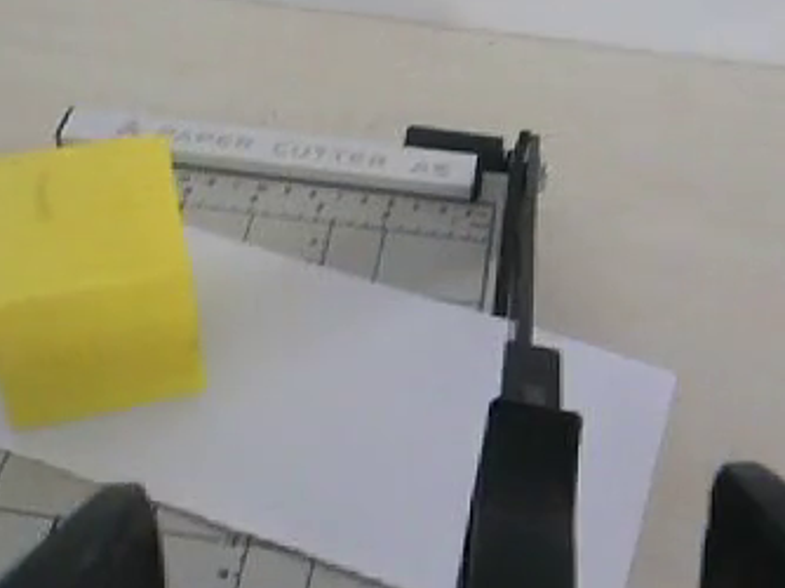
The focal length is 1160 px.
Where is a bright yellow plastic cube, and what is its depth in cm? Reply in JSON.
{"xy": [85, 304], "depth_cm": 33.6}
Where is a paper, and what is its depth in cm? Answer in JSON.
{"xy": [330, 436], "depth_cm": 37.0}
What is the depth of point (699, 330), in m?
0.450
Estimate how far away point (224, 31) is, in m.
0.574
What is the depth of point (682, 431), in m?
0.418
